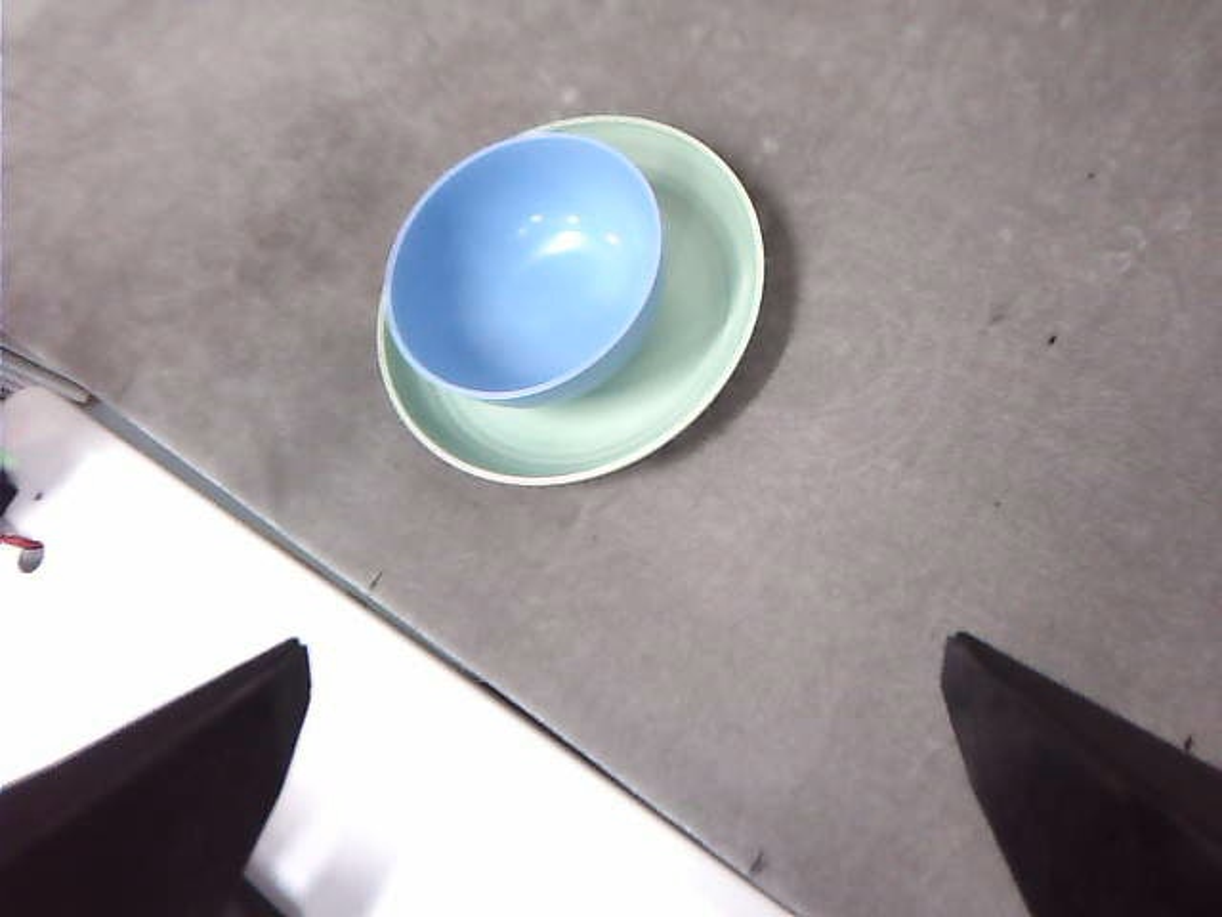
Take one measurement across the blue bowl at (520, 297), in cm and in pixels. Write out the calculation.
Actual span ~ 12.4 cm
Edges: (392, 251), (653, 283)
Span in pixels = sqrt((653 - 392)**2 + (283 - 251)**2) = 263 px
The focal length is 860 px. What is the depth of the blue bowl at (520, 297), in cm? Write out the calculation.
Distance = focal length * actual span / span in pixels = 860 * 12.4 / 263 = 40.5 cm
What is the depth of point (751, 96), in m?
0.45
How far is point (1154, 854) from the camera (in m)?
0.08
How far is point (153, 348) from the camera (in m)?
0.52
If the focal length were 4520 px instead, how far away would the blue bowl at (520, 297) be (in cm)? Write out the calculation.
Distance = focal length * actual span / span in pixels = 4520 * 12.4 / 263 = 213.1 cm
